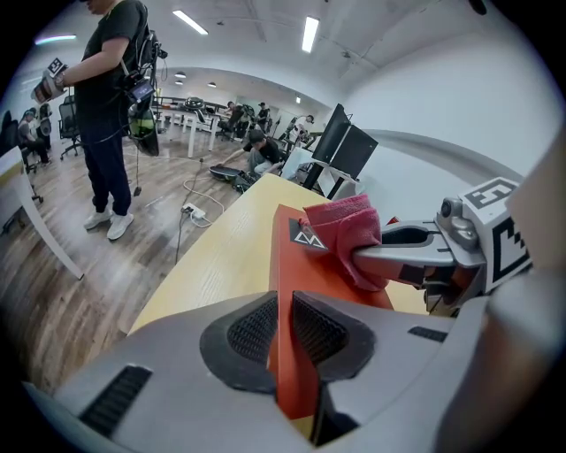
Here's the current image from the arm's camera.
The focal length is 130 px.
Distance of the surface at x=224, y=213 from the lens? Measure in metres. A rough figure will do. 0.2 m
distance from camera to the surface at x=168, y=299? Measure in metres. A rough figure will do. 0.1 m
Please tell me the depth of the surface at x=170, y=144 as seen from the camera. Measure in metres. A rough figure will do. 2.0 m
Tell me how far into the scene the surface at x=207, y=176 sits, measured from the camera. Measure in metres. A rough figure will do. 1.6 m
Work out whether the book @ x=301, y=261 or the surface at x=227, y=151 is the more distant one. The surface at x=227, y=151
Checking: how far is the surface at x=291, y=171 from my camera right now? Measure in metres. A rough figure will do. 1.5 m
